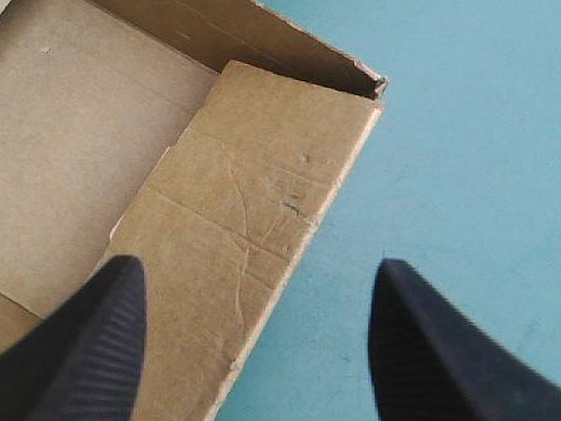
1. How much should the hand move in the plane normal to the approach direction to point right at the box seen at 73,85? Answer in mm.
106 to the left, 25 down
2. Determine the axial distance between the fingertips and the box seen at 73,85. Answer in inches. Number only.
9.6
